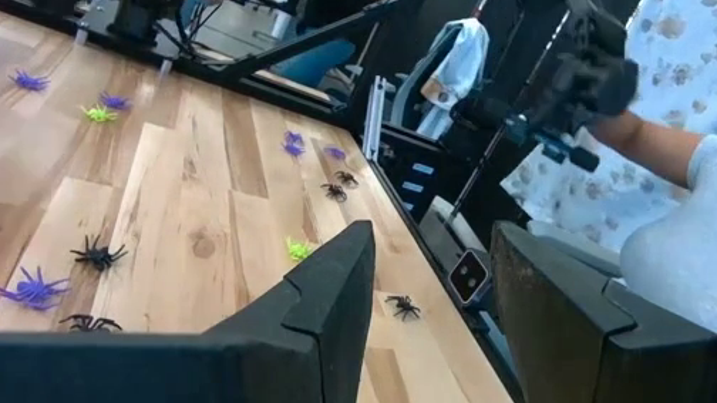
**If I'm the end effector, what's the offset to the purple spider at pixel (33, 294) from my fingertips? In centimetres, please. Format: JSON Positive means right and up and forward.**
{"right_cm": -22.4, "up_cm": -10.7, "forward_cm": 12.9}

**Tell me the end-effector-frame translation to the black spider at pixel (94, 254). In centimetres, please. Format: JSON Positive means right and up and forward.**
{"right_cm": -21.8, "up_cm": -11.0, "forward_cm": 17.8}

